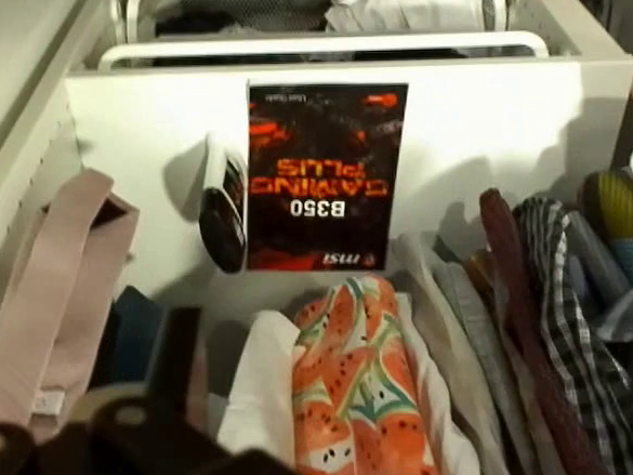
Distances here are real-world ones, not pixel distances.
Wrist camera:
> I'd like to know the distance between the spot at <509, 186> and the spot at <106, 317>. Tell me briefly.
roughly 0.459 m
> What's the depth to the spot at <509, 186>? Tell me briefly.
The spot at <509, 186> sits about 0.784 m away.
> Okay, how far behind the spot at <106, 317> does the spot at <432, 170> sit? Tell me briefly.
0.309 m behind.
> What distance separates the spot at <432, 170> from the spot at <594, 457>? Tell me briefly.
0.358 m or so.
